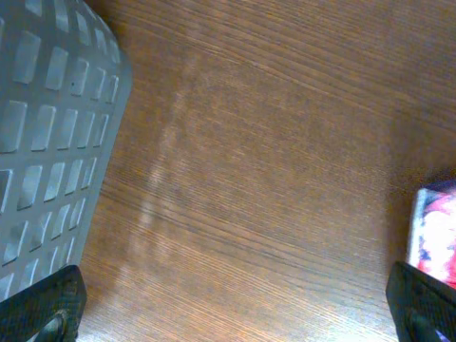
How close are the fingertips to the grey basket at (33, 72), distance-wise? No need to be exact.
0.15 m
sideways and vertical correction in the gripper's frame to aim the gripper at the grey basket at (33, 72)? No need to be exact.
0.11 m to the left; 0.05 m up
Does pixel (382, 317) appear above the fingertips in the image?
no
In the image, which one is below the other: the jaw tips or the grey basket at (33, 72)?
the jaw tips
